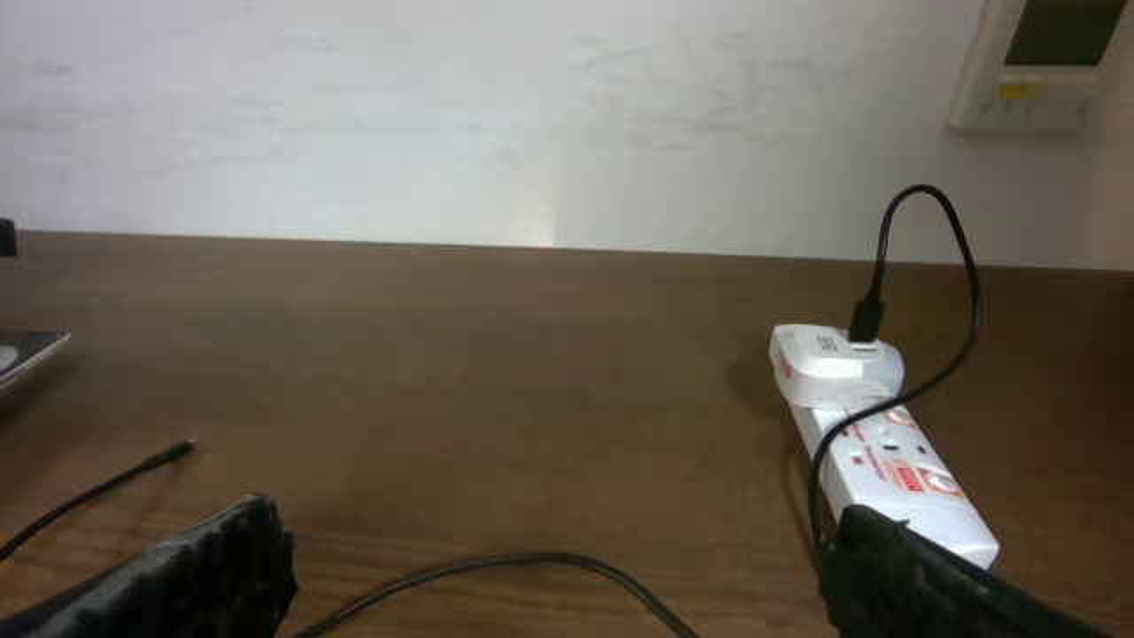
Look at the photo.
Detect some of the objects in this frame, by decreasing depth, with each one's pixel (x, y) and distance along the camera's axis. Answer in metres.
white wall thermostat: [1032, 64], 0.506 m
white power strip: [885, 463], 0.310 m

